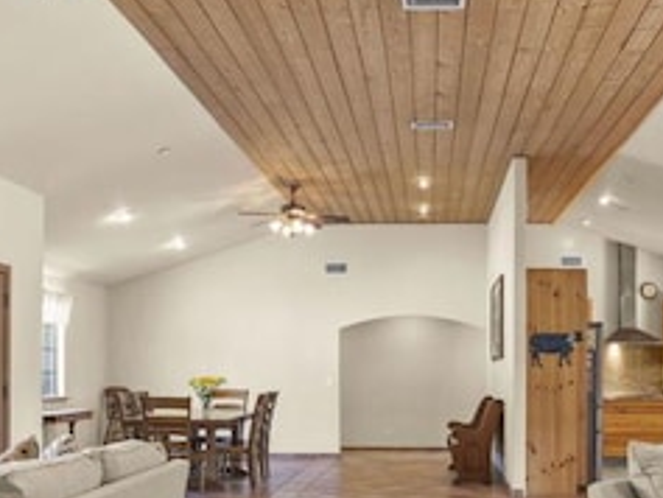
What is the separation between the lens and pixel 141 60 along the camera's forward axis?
563cm

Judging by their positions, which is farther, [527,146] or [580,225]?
[580,225]

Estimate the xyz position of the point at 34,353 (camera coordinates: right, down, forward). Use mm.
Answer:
(-2469, 918, 7303)

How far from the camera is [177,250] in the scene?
11.1 meters

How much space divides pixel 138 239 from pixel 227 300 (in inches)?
80.1

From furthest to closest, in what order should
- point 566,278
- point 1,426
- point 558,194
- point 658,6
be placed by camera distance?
point 558,194 → point 566,278 → point 1,426 → point 658,6

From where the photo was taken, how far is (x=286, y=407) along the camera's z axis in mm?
11375

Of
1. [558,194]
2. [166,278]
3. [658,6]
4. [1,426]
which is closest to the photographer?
[658,6]

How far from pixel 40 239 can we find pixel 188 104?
1961 millimetres

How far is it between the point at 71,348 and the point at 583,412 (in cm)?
654

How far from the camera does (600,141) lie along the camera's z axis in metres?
7.29

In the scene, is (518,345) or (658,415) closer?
(518,345)

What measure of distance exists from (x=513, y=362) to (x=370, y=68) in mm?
3386

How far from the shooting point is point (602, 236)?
11028mm

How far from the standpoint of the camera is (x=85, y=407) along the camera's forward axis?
11270mm

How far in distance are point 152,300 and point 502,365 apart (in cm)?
531

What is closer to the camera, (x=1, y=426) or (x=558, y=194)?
(x=1, y=426)

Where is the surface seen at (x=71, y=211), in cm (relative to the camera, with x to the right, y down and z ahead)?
(-239, -30, 826)

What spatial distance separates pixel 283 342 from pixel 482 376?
10.2ft

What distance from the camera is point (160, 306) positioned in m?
11.9

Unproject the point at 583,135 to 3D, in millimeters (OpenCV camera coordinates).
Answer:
(2151, -940, 7145)

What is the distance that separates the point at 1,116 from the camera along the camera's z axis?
5845 millimetres

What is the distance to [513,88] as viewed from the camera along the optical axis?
19.7 ft
